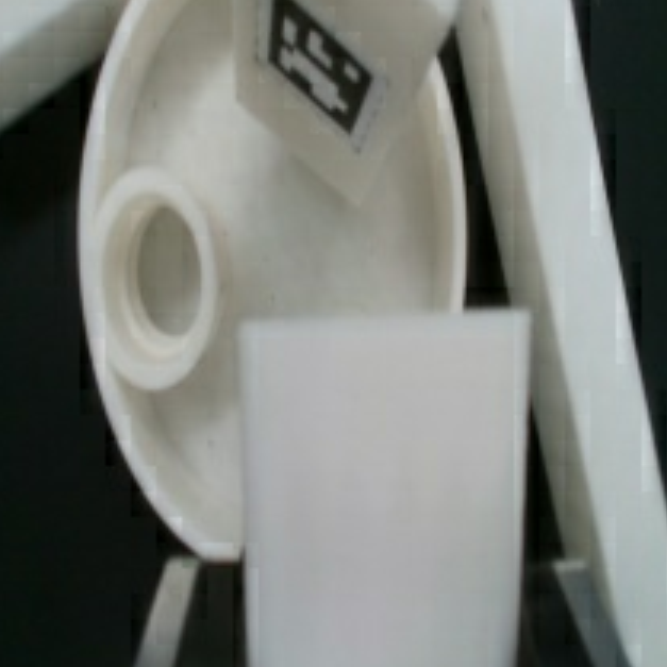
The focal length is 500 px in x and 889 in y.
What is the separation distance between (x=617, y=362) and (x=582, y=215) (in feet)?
0.084

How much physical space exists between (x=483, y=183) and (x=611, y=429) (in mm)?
57

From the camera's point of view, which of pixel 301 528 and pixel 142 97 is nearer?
pixel 301 528

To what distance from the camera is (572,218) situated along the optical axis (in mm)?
138

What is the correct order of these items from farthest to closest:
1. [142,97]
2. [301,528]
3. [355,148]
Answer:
[142,97]
[355,148]
[301,528]

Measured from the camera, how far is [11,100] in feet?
0.484

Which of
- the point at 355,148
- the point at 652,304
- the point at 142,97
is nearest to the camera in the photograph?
the point at 355,148

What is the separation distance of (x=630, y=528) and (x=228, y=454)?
120 mm

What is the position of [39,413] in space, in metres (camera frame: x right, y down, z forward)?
(-0.093, 0.014, 0.162)

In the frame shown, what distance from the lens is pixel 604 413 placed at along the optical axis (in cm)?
14.2

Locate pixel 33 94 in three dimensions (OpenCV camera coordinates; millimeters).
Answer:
(-90, -40, 152)

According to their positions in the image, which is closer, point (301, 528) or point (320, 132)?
point (301, 528)

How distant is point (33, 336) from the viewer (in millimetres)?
160

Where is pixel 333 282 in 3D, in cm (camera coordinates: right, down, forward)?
(0.0, -0.9, 15.7)

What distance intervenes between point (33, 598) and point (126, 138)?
0.297ft

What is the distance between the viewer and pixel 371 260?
15.7 centimetres

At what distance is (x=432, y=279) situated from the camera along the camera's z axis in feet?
0.518

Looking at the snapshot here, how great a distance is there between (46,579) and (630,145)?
0.208 metres

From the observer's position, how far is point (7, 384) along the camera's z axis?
0.160 metres

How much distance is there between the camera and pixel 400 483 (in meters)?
0.070

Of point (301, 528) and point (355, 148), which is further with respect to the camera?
point (355, 148)

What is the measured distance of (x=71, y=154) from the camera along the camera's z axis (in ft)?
0.515

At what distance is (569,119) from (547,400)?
4.9cm
